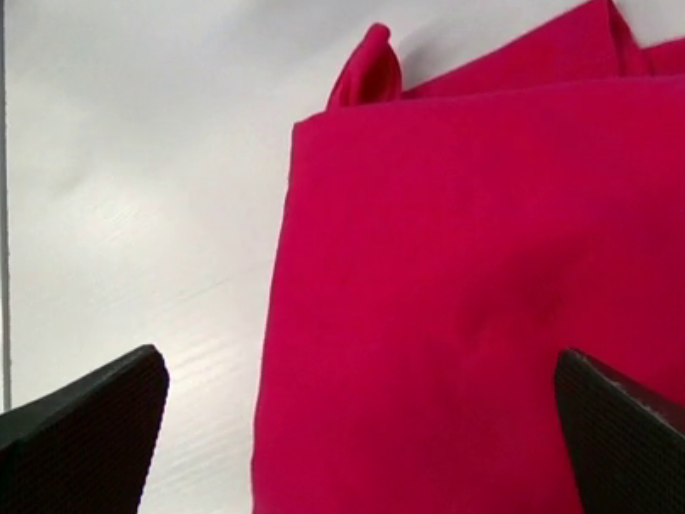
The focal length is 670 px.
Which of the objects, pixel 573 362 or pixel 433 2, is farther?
pixel 433 2

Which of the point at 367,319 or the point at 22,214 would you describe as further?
the point at 22,214

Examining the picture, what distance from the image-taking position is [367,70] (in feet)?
0.906

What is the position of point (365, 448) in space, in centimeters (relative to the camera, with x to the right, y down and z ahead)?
(0.7, 6.2, 21.1)

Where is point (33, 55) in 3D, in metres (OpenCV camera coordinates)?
(-0.236, -0.154, 0.520)

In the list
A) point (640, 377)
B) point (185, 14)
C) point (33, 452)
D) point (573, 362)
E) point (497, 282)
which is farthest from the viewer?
point (185, 14)

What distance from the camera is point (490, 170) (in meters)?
0.218

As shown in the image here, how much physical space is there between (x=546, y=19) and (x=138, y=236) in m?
0.248

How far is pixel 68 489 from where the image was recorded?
0.105 m

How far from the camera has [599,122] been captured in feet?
0.670

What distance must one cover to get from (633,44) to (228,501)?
253mm

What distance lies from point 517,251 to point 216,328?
17.8cm

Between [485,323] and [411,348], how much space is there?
2.7cm

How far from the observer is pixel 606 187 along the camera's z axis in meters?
0.196

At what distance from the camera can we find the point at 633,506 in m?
0.106

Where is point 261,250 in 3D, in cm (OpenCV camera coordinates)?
(-3.9, -0.3, 32.7)

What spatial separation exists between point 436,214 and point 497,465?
8.5cm

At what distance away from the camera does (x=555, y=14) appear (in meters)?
0.263

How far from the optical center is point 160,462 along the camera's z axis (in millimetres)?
333

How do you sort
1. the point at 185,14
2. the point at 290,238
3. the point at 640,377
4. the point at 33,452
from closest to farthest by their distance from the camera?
the point at 33,452 < the point at 640,377 < the point at 290,238 < the point at 185,14

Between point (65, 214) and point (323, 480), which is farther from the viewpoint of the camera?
point (65, 214)

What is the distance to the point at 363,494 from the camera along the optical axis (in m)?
0.203

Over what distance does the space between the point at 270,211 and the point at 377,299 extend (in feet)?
0.378
